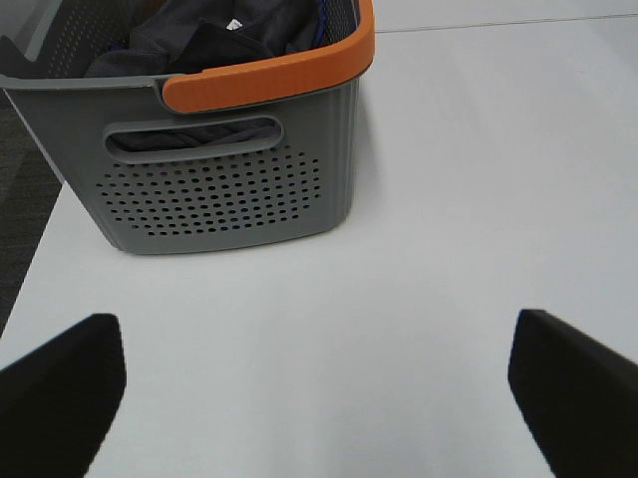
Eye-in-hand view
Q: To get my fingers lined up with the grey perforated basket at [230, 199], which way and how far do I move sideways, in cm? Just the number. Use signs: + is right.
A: -6.5
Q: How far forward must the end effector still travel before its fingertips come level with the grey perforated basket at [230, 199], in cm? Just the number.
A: 27.0
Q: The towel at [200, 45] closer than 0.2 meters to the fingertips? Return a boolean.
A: False
